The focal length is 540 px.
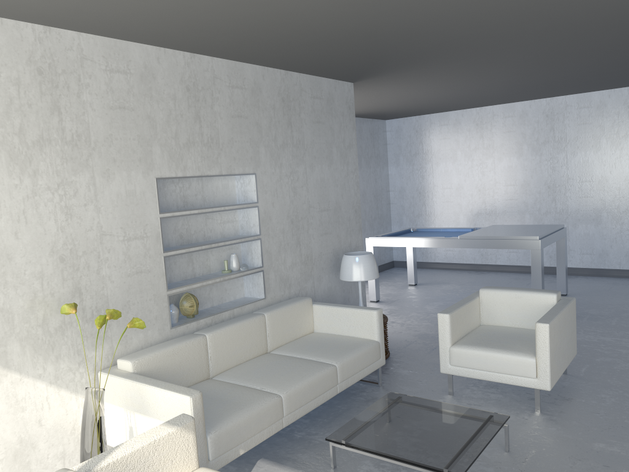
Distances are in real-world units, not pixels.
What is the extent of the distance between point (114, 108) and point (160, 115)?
33cm

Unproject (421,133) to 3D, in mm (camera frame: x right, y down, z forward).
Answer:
(1728, -1659, 8781)

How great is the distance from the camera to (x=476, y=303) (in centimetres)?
423

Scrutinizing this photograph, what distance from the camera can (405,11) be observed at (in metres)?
3.09

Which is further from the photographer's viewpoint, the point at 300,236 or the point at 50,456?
the point at 300,236

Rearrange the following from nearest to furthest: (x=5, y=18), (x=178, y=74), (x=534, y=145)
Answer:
(x=5, y=18), (x=178, y=74), (x=534, y=145)

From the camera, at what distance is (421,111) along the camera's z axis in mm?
8199

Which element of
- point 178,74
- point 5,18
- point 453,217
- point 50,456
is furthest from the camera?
point 453,217

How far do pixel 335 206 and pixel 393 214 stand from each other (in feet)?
14.3

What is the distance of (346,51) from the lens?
3.95 m

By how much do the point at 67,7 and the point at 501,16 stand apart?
2.45 m

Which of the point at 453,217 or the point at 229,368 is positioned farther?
the point at 453,217

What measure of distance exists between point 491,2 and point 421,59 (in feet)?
4.69

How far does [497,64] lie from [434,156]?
3.84m

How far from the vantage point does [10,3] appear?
2524mm

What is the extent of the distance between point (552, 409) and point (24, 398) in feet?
10.3

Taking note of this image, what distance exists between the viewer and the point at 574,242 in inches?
300

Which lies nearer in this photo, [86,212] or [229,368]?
[86,212]

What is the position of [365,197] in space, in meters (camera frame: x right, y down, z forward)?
(0.80, -0.61, 8.61)

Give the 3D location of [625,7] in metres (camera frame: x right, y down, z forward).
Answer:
(1.88, -1.38, 3.30)

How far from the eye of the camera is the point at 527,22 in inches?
138

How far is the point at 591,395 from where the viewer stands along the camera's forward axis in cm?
372

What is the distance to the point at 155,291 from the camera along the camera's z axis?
3459 mm
